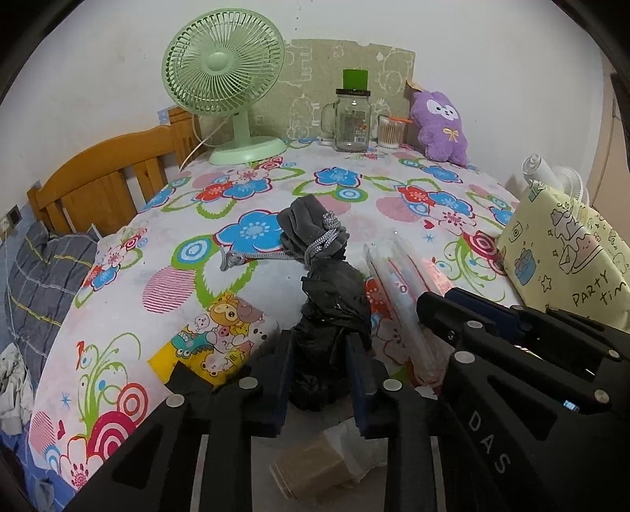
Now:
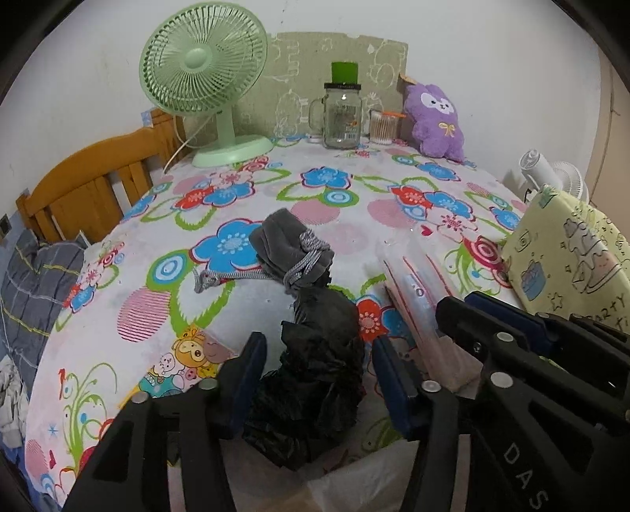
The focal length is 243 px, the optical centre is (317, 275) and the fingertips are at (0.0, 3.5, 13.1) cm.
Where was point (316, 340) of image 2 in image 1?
[331, 293]
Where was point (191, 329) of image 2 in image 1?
[226, 295]
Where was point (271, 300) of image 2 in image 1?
[291, 277]
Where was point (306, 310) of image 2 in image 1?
[322, 274]
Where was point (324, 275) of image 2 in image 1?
[340, 250]
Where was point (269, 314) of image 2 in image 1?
[289, 288]
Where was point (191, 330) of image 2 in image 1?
[225, 295]
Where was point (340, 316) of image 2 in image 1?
[352, 283]
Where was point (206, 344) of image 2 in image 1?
[240, 306]
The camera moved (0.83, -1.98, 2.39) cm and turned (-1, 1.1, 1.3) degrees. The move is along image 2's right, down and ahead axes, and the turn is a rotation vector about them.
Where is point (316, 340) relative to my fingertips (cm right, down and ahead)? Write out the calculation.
In image 1: (331, 293)
Lens distortion: small
Corrected for the turn = (331, 293) rotated by (1, -1.1, -1.3) degrees = (327, 288)
Parallax in y = 288 - 340 = -52 px
Pixels from centre = 288 - 275 = 13 px
Depth = (focal length · move down - pixels from centre · move ahead) / parallax = (243 · (-1.98) - 13 · 2.39) / (-52) = (-481.14 - 31.07) / (-52) = -512.21 / (-52) = 9.9 cm
Right of the camera = (x - centre x) · depth / focal length = (316 - 317) · 9.9 / 243 = 0.0 cm
Down from the camera = (y - centre y) · depth / focal length = (340 - 275) · 9.9 / 243 = 2.6 cm
From the fingertips = (right, down, depth) - fingertips = (0.0, 2.6, 9.9) - (0.0, 3.5, 13.1) = (0.0, -0.9, -3.2) cm
Would closing now pinch that exact spot? maybe
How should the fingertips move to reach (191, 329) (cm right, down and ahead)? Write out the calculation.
In image 1: (226, 295)
Lens distortion: too large to triangulate
Estimated depth ≈ 12.6 cm
Right of the camera ≈ -7.4 cm
Down from the camera ≈ 3.2 cm
From the fingertips = (right, down, depth) - fingertips = (-7.4, 3.2, 12.6) - (0.0, 3.5, 13.1) = (-7.4, -0.3, -0.5) cm
Would closing now pinch that exact spot? no
